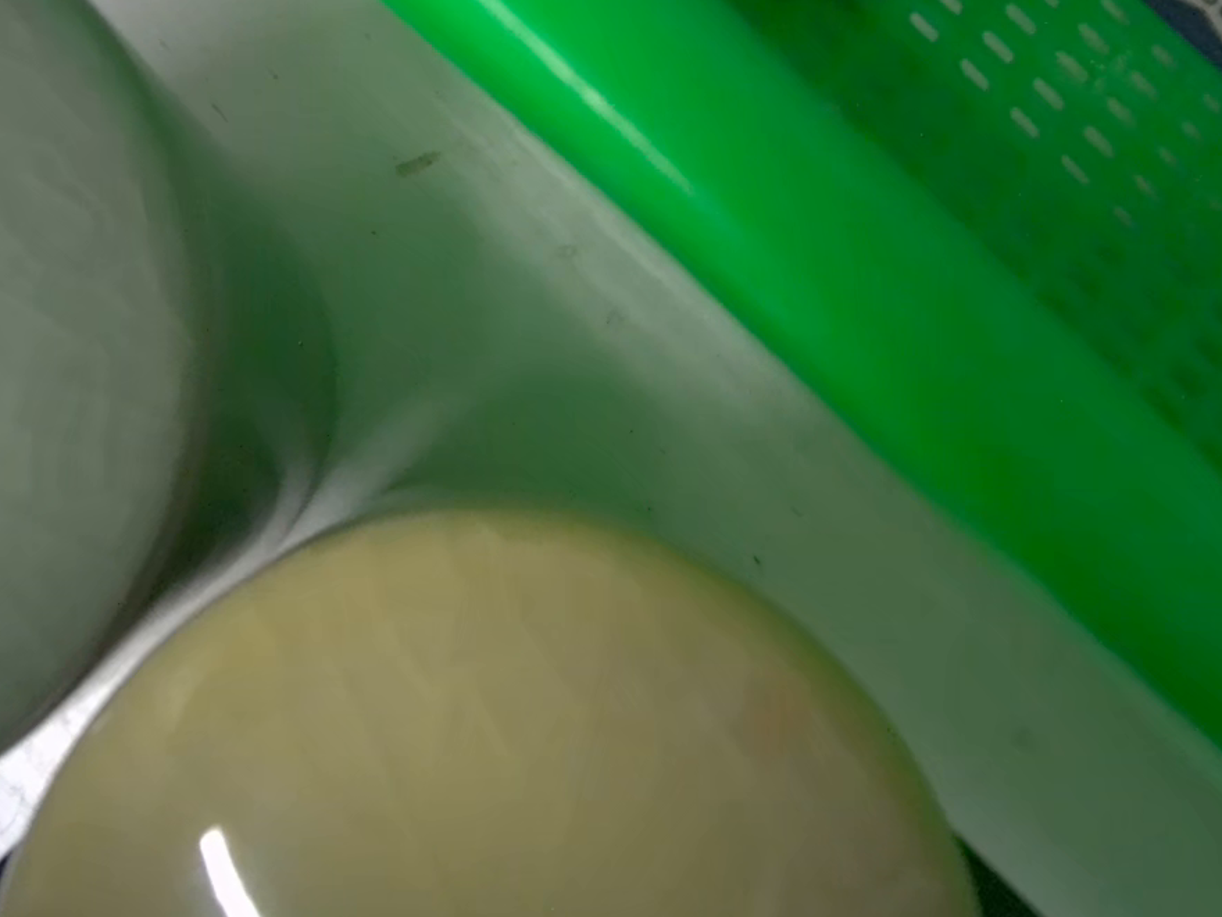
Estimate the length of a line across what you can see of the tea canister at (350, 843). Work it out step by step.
Physical size ≈ 7.1 cm
Edge pixels: (22, 843), (957, 843)
Size in pixels = 957 - 22 = 935 px
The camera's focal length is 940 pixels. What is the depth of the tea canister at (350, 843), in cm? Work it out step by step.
Depth = focal length * physical size / size in pixels = 940 * 7.1 / 935 = 7.1 cm
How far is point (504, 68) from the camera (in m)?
0.067
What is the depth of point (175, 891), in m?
0.066
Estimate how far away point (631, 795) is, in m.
0.067
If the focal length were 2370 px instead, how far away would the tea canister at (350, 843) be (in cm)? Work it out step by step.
Depth = focal length * physical size / size in pixels = 2370 * 7.1 / 935 = 18.0 cm
